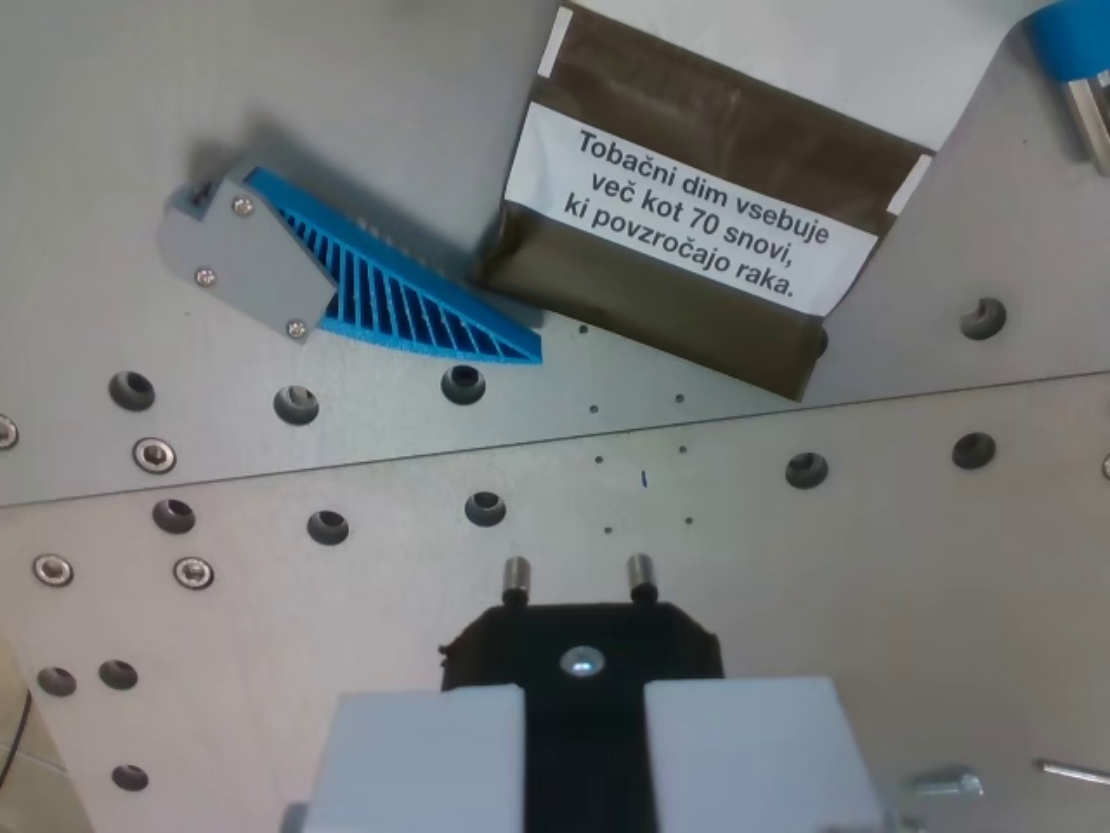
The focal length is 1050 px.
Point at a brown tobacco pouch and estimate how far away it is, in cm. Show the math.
Pixel: (694, 287)
Endpoints: (517, 143), (866, 264)
Apparent span = sqrt((866 - 517)^2 + (264 - 143)^2) = 369 px
Physical span: about 14.2 cm
Distance from the camera = focal length * physical span / apparent span = 1050 * 14.2 / 369 = 40.4 cm
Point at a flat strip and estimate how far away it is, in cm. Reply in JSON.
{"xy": [781, 44], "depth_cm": 36.9}
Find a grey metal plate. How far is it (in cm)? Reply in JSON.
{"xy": [902, 573], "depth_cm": 48.7}
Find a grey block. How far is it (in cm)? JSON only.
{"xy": [252, 264], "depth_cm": 37.0}
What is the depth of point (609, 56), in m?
0.373
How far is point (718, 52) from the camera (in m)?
0.371
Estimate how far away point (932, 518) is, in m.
0.474
